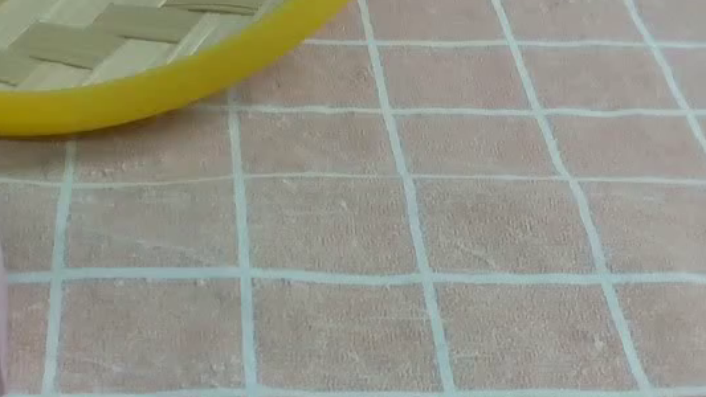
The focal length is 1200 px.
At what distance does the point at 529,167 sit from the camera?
35.9 centimetres

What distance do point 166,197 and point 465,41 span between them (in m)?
0.131

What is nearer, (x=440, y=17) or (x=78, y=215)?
(x=78, y=215)

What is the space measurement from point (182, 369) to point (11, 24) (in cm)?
14.9

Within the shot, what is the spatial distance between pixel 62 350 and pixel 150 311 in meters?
0.025

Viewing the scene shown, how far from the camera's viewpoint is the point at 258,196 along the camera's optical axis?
0.336 metres

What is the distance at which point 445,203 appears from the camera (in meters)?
0.342

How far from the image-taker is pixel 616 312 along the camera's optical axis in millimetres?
313

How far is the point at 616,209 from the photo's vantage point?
34.7 cm

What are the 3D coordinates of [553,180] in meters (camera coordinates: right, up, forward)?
(0.058, 0.005, 0.355)

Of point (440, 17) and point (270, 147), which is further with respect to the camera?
point (440, 17)

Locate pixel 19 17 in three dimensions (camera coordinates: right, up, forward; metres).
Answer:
(-0.105, 0.057, 0.377)

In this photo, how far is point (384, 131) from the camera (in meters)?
0.367

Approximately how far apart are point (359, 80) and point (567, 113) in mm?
66

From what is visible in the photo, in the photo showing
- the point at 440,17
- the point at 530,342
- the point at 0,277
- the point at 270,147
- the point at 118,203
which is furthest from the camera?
the point at 440,17

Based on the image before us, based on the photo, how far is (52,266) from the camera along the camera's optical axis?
0.304 metres

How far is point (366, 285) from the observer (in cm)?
31.1

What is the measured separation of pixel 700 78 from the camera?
40.5 cm

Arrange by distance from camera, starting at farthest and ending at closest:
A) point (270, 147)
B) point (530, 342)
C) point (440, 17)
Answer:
point (440, 17)
point (270, 147)
point (530, 342)

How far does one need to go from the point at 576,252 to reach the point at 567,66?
93 millimetres

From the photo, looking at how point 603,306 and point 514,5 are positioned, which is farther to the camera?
point 514,5

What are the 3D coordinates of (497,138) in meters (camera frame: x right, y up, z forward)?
(0.043, 0.018, 0.370)

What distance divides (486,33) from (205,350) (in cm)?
17.8
